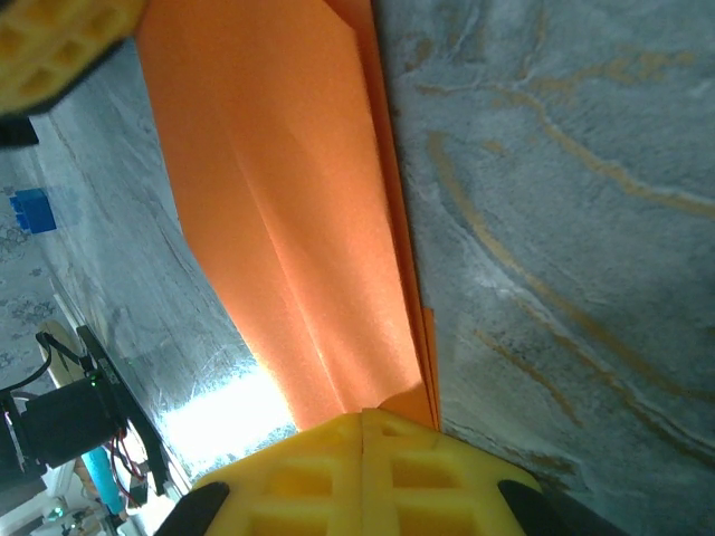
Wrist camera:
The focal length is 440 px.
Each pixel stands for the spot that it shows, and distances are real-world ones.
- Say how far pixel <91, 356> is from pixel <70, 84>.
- 37.7 centimetres
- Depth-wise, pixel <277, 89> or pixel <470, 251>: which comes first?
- pixel <470, 251>
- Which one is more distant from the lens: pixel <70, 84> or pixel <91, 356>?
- pixel <91, 356>
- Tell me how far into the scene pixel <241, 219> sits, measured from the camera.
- 11.1 centimetres
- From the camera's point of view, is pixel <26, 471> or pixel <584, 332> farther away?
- pixel <26, 471>
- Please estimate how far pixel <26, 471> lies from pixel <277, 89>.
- 40.1 centimetres
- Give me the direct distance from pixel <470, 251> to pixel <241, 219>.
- 6.8 centimetres
